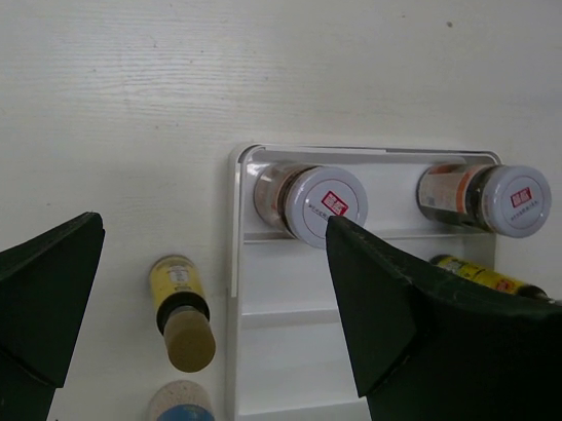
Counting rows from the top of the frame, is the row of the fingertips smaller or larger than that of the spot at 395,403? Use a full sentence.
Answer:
The row number is smaller for the fingertips.
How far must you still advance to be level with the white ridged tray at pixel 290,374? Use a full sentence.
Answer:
Looking down the gripper's axis, the fingertips are behind the white ridged tray at pixel 290,374 by 2.1 cm.
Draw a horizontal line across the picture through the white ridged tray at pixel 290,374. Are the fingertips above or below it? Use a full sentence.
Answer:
The fingertips appear above the white ridged tray at pixel 290,374 in the picture.
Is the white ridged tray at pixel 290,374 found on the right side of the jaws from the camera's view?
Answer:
Yep.
